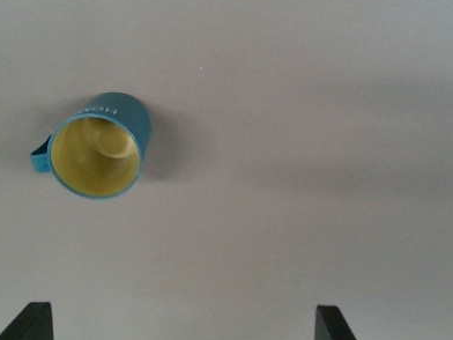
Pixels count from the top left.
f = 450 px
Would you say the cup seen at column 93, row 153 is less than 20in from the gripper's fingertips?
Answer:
Yes.
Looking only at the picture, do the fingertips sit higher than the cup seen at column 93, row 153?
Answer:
No.
